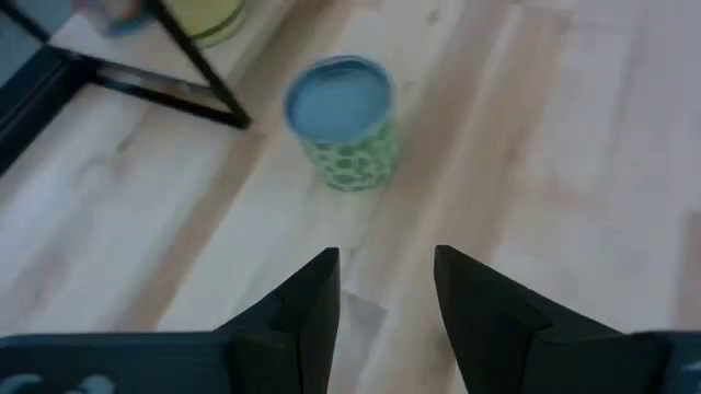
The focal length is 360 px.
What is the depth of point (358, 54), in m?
0.295
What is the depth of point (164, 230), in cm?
25.6
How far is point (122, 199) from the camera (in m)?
0.276
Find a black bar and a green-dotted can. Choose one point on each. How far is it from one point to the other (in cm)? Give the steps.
Black bar: at (220, 91), depth ≈ 24.4 cm
Green-dotted can: at (340, 96), depth ≈ 21.1 cm
Difference in the image plane ≈ 8.5 cm
Depth difference = 24.4 - 21.1 = 3.3 cm
Total distance = sqrt(difference in the image plane^2 + depth difference^2) = sqrt(8.5^2 + 3.3^2) = 9.1 cm
